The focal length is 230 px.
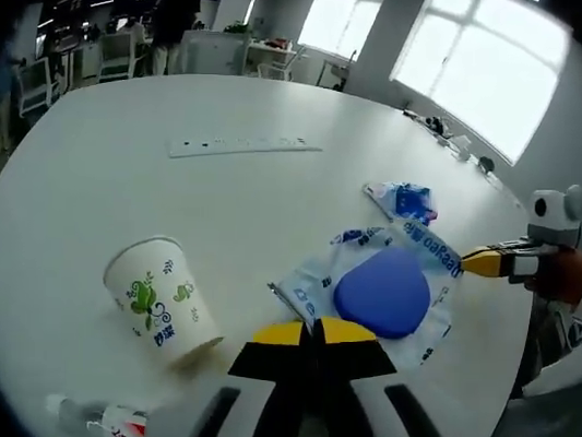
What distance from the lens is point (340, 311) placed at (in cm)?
13.9

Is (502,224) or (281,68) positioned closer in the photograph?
(502,224)

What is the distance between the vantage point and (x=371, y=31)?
218.9 centimetres

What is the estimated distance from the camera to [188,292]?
0.452 feet

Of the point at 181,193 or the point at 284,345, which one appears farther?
the point at 181,193

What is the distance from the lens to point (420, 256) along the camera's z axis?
212 mm

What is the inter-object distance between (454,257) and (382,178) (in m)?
0.27

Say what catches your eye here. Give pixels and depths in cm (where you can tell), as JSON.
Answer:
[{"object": "clear wipes pack", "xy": [382, 285]}, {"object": "tabletop", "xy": [174, 198], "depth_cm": 26.0}, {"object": "table", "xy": [120, 165], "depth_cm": 27.1}, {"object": "paper cup", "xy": [162, 305], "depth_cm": 12.0}]

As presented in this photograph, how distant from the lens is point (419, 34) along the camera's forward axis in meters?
1.70

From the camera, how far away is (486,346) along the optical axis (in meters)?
0.20

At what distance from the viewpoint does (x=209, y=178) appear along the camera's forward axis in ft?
0.99

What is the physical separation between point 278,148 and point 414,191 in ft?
0.87

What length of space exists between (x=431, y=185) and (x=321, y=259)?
505 mm

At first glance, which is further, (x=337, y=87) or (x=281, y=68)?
(x=337, y=87)

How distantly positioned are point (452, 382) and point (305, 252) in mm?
241

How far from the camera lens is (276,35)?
3.98 m

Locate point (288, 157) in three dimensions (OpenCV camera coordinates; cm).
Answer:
(-0.5, -10.6, 39.6)

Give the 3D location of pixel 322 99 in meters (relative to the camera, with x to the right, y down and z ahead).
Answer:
(0.113, -0.451, 0.789)
